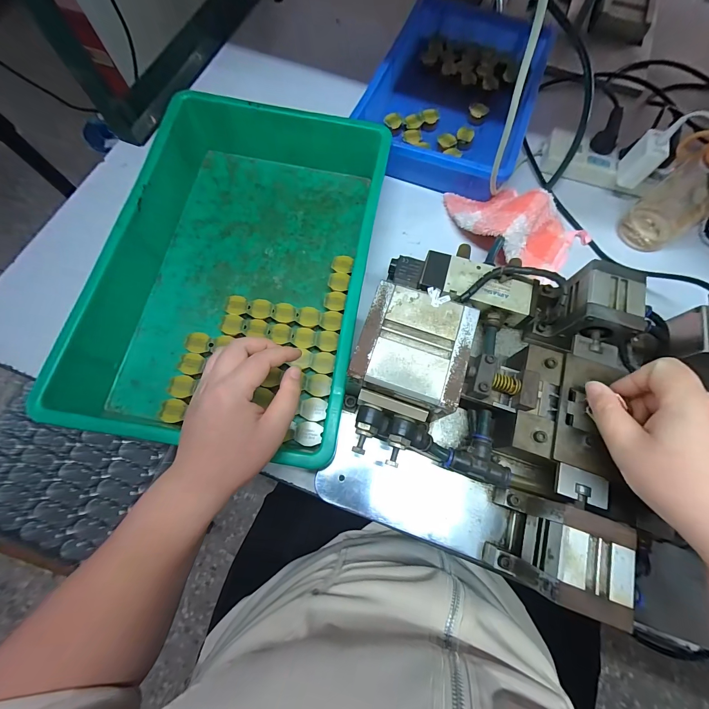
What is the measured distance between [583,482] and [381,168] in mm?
397

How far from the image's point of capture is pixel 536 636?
14.80 inches

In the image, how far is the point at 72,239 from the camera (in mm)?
513

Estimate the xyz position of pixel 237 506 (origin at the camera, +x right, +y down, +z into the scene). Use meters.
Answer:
(-0.360, 0.466, 0.940)

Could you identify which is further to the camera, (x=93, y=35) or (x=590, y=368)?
(x=93, y=35)

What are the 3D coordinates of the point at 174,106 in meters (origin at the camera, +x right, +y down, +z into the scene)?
(-0.237, -0.327, 0.403)

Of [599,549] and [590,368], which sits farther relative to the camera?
[590,368]

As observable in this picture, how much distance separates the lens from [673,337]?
0.312 meters

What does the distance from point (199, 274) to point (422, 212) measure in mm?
342

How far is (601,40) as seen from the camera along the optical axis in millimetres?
579

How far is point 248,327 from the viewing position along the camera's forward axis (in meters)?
0.378

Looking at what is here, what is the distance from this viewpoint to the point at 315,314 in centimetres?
38.7

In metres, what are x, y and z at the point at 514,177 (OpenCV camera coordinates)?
(0.264, -0.292, 0.504)

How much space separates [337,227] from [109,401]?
14.34 inches

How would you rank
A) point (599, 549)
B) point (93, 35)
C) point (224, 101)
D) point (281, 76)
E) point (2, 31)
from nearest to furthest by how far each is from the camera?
1. point (599, 549)
2. point (224, 101)
3. point (281, 76)
4. point (2, 31)
5. point (93, 35)

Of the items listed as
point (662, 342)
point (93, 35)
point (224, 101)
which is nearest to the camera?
point (662, 342)

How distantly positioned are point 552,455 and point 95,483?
64.8 cm

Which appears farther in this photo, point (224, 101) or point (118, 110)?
point (118, 110)

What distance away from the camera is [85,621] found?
213mm

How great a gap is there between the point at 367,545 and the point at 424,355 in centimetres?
23.1

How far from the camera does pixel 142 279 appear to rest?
378 mm

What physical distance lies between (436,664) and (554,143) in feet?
2.127

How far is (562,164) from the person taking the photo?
466 millimetres
